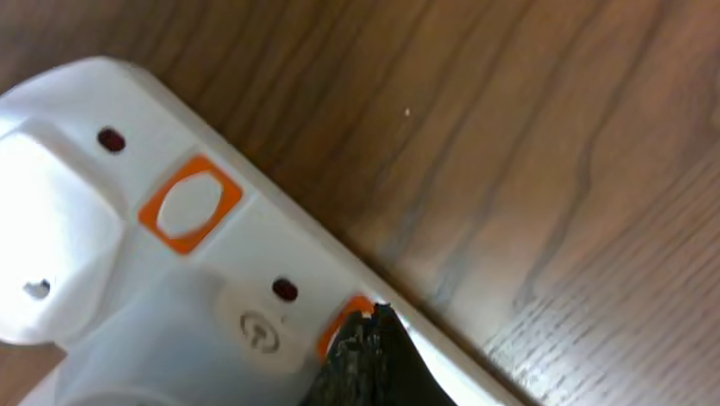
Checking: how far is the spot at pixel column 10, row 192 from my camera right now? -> 88 millimetres.
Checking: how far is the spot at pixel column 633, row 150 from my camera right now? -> 116 millimetres.
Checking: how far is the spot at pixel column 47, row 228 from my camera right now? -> 89 millimetres.
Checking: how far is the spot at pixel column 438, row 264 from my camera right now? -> 122 millimetres.
